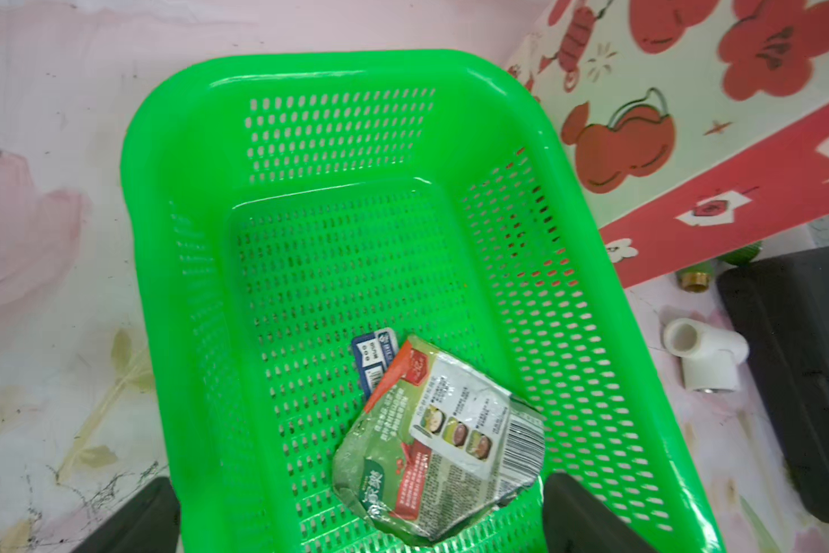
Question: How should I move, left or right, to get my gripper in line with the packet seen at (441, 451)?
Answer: Right for the packet seen at (441, 451).

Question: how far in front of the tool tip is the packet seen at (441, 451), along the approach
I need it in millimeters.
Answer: 125 mm along the approach axis.

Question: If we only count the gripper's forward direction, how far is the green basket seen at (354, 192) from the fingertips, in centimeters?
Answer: I'd say 24.8 cm.

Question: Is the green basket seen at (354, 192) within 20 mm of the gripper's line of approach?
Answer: yes

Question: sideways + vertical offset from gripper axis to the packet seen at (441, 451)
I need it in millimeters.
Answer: Move the gripper 56 mm right and 132 mm down.

